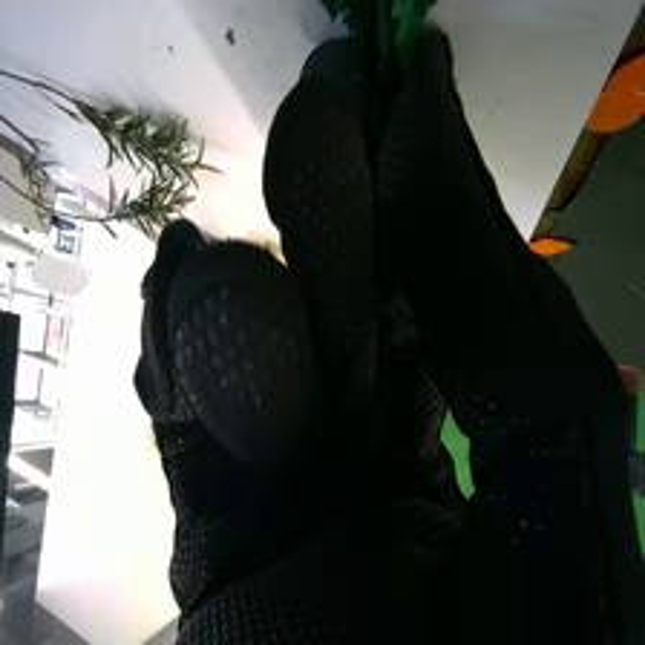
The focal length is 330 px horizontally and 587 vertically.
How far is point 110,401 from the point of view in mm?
2762

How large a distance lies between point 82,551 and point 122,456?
1.891 feet

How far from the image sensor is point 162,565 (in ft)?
9.35

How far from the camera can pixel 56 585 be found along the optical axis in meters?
2.75

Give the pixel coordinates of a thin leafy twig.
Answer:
[145,156]

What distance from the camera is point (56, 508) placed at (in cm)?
280.7

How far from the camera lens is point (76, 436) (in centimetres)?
281.4

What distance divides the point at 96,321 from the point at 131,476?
0.84 metres

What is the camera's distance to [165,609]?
2.89 m

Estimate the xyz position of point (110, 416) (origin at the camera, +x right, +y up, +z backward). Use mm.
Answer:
(-1833, -461, -2754)

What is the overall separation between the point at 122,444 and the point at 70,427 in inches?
21.66

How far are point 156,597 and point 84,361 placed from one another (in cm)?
132.7

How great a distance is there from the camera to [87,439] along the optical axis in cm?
278.7

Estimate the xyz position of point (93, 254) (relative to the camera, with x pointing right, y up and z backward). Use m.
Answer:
(-2.074, 0.328, -2.881)

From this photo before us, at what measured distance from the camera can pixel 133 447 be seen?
2689 millimetres
